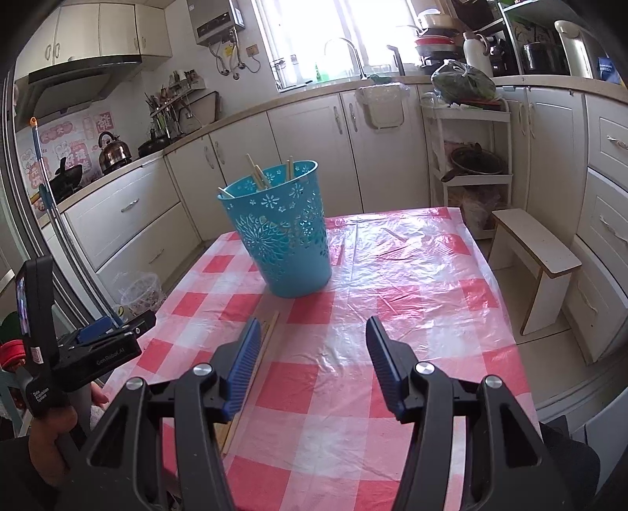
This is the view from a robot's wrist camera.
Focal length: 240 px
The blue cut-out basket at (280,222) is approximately 10.3 cm in width.
